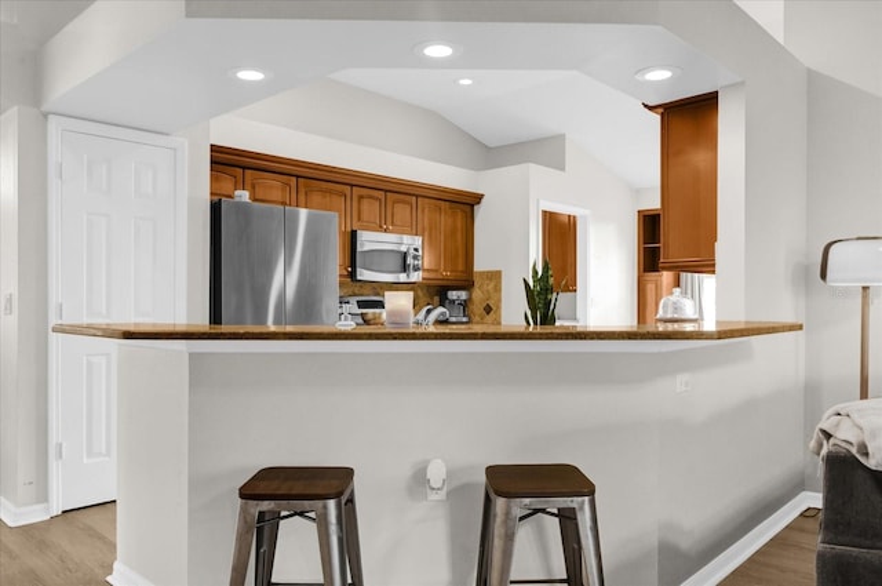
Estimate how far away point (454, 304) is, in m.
6.371
